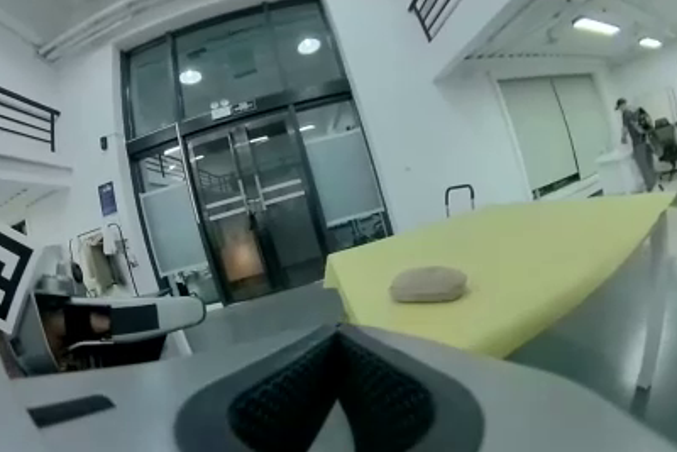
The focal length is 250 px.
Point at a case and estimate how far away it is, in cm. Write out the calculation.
Position in the image: (427, 283)
Opposite edges: (391, 284), (466, 284)
Apparent size = 466 - 391 = 75 px
Real size ≈ 15.2 cm
Distance from the camera = focal length × real size / apparent size = 250 × 15.2 / 75 = 50.7 cm
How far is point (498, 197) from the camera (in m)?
3.430
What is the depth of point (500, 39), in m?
2.848
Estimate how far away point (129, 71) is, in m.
3.407
